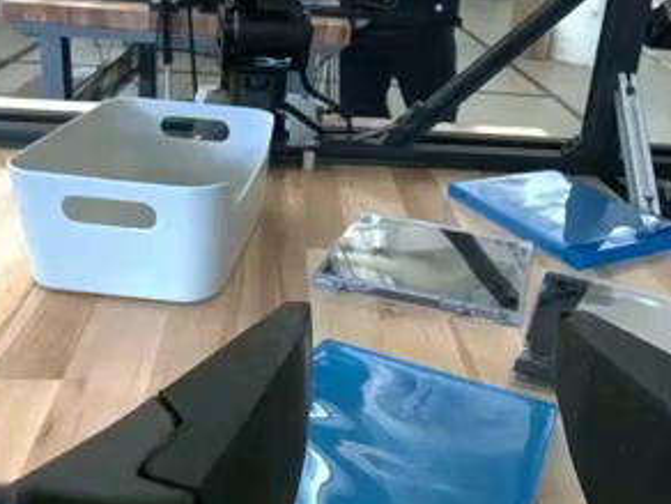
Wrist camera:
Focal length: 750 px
quick q: the spot at pixel [458, 288] under 1000 mm from the cam? True or false? True.
For this image, determine the depth of the spot at pixel [279, 187]. Around 740 mm.
Which is closer to where the photo was taken from, the spot at pixel [76, 139] or the spot at pixel [446, 136]? The spot at pixel [76, 139].
